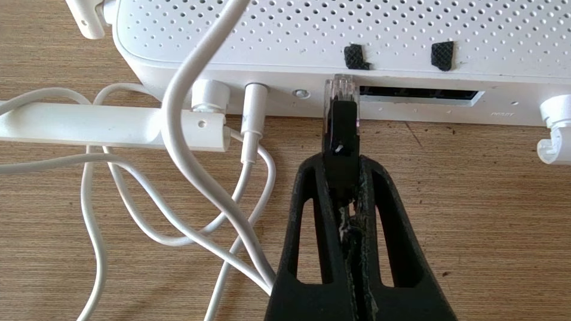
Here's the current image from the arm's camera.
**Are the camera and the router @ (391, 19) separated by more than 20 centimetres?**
nope

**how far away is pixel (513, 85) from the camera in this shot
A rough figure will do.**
about 13 centimetres

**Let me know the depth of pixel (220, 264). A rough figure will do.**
about 15 centimetres

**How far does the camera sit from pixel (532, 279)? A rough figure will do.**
about 14 centimetres

